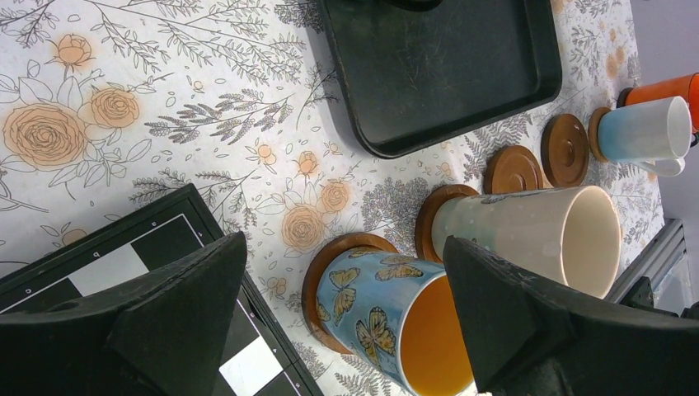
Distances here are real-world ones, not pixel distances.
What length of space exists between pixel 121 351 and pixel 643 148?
653 mm

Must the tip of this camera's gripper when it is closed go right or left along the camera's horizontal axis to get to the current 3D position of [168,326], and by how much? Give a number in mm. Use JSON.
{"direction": "left", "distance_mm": 41}

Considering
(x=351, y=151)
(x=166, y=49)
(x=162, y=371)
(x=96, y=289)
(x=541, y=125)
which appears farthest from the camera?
(x=541, y=125)

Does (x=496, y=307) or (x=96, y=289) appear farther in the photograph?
(x=96, y=289)

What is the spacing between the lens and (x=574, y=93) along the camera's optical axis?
53.1 centimetres

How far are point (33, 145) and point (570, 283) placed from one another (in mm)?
398

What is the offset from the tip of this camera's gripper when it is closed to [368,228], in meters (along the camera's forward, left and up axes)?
(0.189, -0.018, -0.006)

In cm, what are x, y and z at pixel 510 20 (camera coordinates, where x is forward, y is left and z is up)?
(44.9, -20.4, 23.2)

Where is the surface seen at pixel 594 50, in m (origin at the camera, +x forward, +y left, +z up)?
(0.561, -0.390, 0.242)

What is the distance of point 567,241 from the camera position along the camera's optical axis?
30.9 cm

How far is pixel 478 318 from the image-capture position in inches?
4.60

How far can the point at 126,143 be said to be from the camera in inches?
9.30

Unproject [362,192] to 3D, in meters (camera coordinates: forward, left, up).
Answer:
(0.335, -0.010, 0.009)

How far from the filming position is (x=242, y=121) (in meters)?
0.277

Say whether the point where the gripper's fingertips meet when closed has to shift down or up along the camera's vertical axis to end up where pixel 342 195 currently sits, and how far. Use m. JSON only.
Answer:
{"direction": "up", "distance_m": 0.024}

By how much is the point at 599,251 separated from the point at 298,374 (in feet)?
0.881

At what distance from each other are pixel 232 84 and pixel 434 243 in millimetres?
242

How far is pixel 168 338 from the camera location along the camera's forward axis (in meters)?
0.083

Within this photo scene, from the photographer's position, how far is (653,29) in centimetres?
65.3

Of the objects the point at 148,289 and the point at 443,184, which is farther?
the point at 443,184

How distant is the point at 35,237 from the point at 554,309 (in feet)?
0.894

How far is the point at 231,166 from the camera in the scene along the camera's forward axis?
0.272 meters

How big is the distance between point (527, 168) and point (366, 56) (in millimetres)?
261

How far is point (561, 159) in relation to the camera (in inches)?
19.68

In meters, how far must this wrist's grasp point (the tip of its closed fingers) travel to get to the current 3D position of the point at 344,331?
0.128

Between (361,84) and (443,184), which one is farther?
(443,184)

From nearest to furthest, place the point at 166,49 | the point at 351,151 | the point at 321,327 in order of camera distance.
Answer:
the point at 166,49 < the point at 321,327 < the point at 351,151
